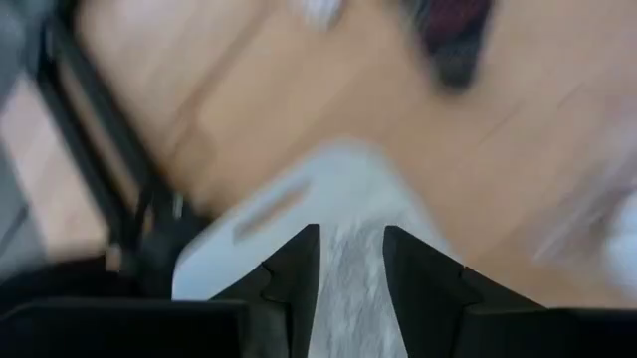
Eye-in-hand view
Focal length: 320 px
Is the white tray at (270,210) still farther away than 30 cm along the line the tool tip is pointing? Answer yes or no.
no
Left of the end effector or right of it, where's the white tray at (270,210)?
left
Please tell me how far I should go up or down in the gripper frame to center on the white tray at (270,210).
5.0 cm down
